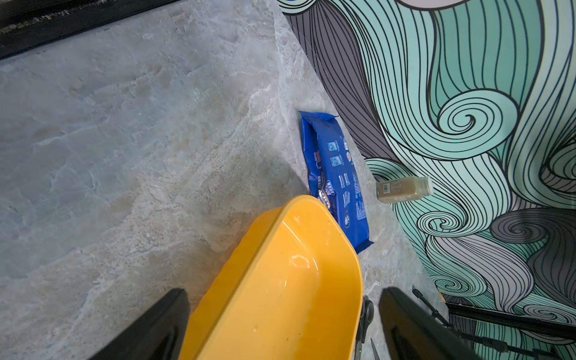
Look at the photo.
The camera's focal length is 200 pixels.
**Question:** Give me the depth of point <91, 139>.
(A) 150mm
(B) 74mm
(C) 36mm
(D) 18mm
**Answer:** (A)

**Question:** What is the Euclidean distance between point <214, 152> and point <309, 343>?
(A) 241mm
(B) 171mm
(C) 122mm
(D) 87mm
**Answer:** (A)

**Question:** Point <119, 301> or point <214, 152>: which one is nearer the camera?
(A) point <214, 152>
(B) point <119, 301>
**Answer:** (B)

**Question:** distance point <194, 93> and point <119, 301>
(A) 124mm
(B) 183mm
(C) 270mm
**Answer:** (B)

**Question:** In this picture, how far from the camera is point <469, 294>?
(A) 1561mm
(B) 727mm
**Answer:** (B)

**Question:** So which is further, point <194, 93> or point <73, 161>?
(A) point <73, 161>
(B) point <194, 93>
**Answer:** (B)

